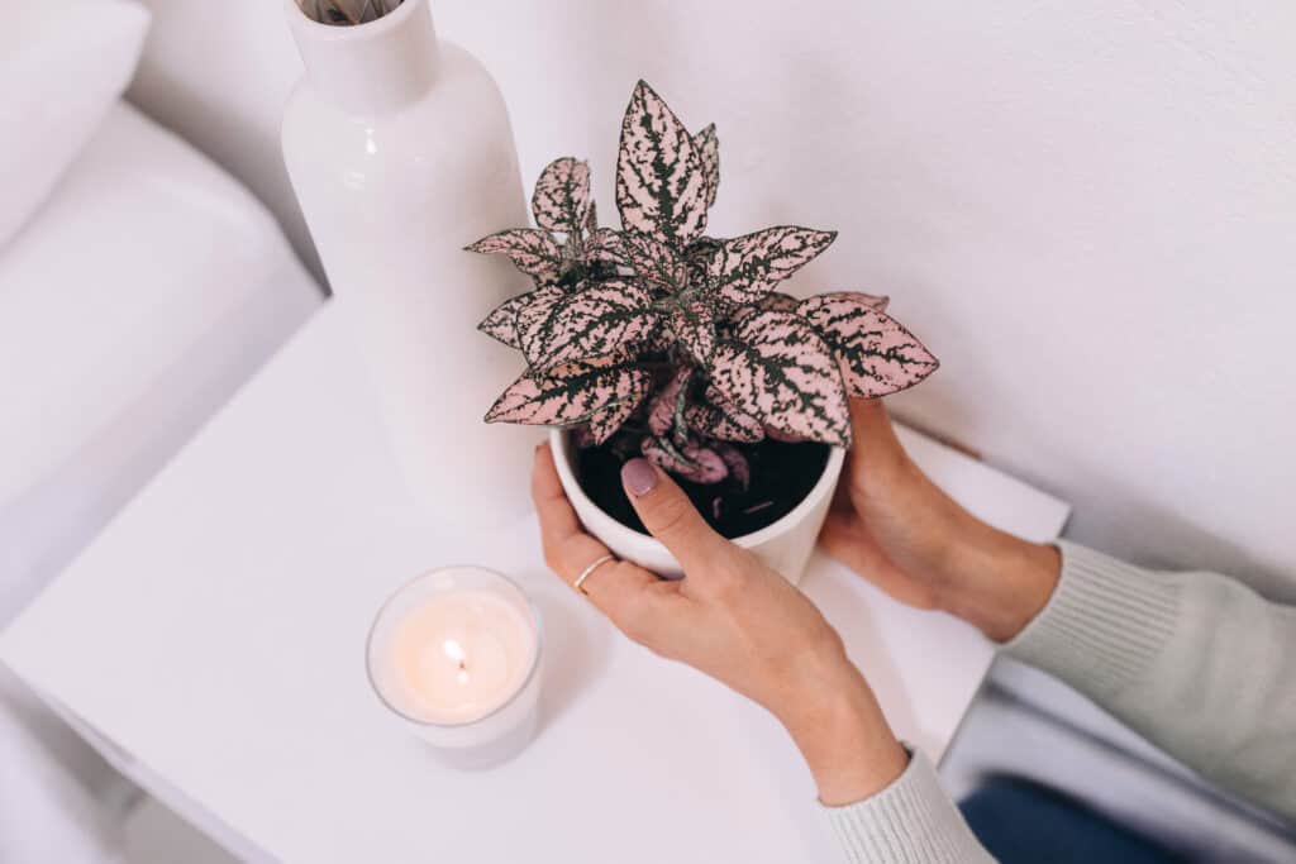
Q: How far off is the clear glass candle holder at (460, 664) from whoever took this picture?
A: approximately 57.8 centimeters
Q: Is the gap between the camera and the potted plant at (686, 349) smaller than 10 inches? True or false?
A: false
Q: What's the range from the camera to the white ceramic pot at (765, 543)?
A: approximately 51.9 centimeters
